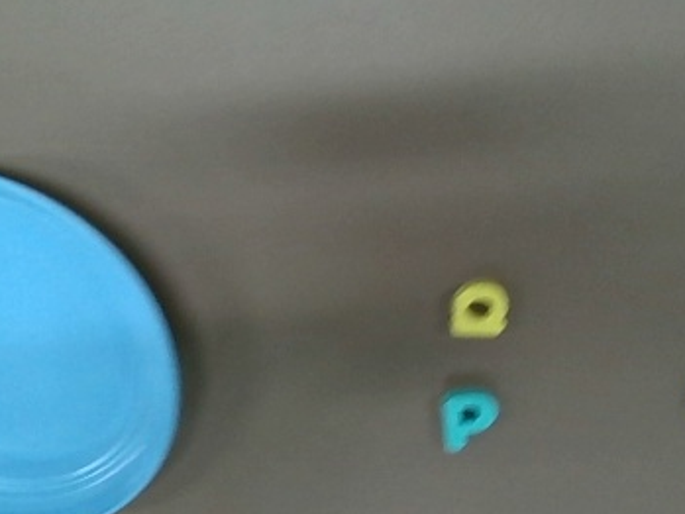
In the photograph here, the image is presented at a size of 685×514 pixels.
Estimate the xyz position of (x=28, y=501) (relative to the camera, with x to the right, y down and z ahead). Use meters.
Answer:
(-0.166, 0.129, 0.381)

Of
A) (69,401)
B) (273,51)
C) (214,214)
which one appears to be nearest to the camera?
(273,51)

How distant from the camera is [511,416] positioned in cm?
38.0

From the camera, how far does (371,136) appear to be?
334 mm

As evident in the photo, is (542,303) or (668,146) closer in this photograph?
(668,146)

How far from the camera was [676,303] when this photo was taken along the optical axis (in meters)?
0.36

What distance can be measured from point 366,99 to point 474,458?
0.618 feet

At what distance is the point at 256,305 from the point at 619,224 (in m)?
0.17

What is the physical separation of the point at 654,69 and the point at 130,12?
0.21m

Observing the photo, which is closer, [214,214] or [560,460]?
[214,214]

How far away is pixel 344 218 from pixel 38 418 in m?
0.19

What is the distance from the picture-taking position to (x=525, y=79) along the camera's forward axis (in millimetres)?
327

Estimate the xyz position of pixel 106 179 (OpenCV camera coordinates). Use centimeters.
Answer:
(-10.5, -3.4, 33.9)

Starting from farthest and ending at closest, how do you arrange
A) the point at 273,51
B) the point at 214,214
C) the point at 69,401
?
the point at 69,401 > the point at 214,214 > the point at 273,51

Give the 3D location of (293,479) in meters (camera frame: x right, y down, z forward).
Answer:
(-0.026, 0.118, 0.392)

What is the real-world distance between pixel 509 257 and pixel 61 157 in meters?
0.20

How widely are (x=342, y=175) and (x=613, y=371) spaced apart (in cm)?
16.3

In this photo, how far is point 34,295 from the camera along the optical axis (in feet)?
1.15

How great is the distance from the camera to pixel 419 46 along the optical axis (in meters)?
0.32

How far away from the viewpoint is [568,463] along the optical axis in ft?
1.28

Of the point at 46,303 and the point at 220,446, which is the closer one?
the point at 46,303

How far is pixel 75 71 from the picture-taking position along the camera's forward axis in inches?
12.78

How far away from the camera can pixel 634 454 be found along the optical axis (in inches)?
15.24
